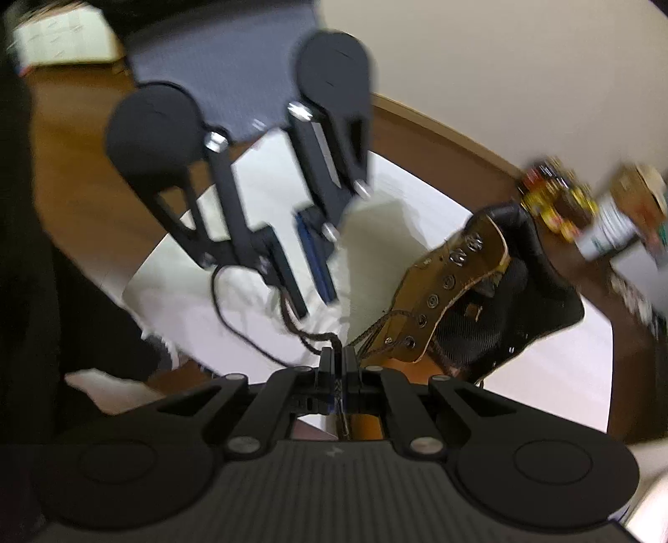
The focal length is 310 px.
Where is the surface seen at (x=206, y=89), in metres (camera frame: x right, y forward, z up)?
(-0.063, 0.122, 0.097)

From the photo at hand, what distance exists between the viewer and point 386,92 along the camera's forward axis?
150.5cm

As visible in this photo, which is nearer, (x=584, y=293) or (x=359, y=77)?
(x=359, y=77)

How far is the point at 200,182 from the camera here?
1.127 metres

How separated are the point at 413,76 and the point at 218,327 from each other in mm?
1662

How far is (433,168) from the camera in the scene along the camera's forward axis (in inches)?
59.80

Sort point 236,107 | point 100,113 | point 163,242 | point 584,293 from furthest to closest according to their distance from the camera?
point 584,293, point 100,113, point 163,242, point 236,107

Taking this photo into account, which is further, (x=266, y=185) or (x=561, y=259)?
(x=561, y=259)

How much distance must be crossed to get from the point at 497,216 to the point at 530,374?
0.291 m

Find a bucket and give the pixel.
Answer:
[607, 228]

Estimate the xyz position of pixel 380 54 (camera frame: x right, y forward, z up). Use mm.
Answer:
(250, 1297, 1223)

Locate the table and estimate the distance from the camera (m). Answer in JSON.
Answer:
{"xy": [417, 208], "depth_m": 0.466}

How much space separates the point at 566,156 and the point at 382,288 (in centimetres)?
182.2

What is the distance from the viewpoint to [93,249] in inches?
36.07

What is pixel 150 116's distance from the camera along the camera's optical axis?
115 mm

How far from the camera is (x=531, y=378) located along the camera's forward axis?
40.0 cm

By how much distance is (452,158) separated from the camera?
5.303ft

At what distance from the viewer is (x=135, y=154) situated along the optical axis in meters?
0.121

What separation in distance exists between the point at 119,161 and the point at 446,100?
1771 millimetres
